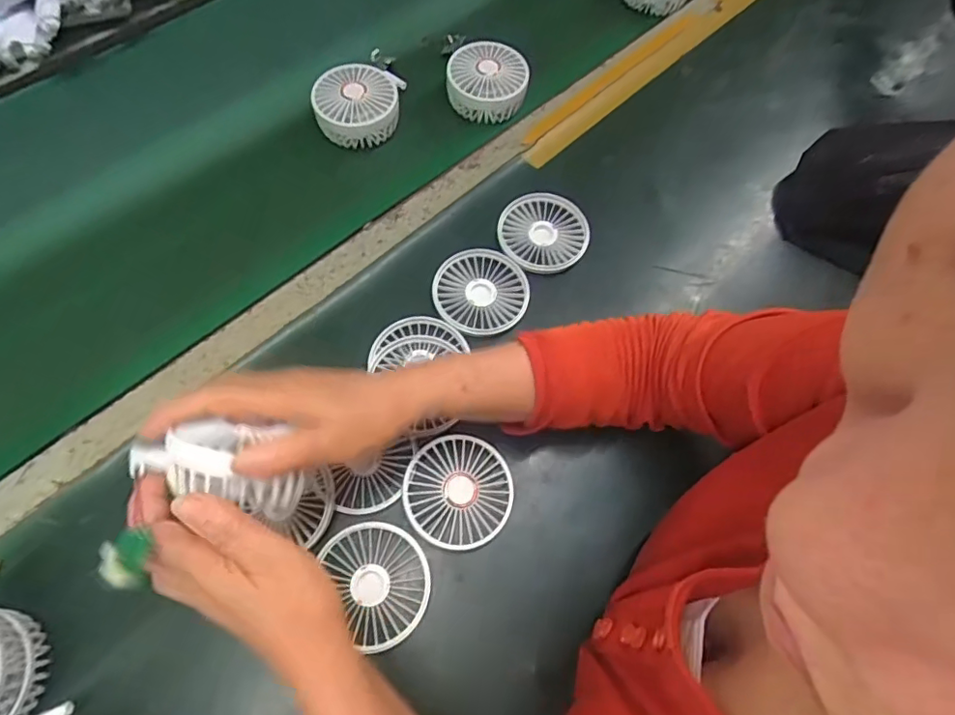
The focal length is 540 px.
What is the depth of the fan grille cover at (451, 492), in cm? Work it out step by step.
Edge pixels: (457, 433), (457, 551)
Actual span ≈ 9.5 cm
Span in the image = 551 - 433 = 118 px
Distance from the camera = focal length · actual span / span in the image = 540 · 9.5 / 118 = 43.5 cm
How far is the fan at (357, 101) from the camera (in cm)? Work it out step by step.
Edge pixels: (310, 103), (400, 104)
Actual span ≈ 9.7 cm
Span in the image = √((400 - 310)² + (104 - 103)²) = 90 px
Distance from the camera = focal length · actual span / span in the image = 540 · 9.7 / 90 = 58.2 cm
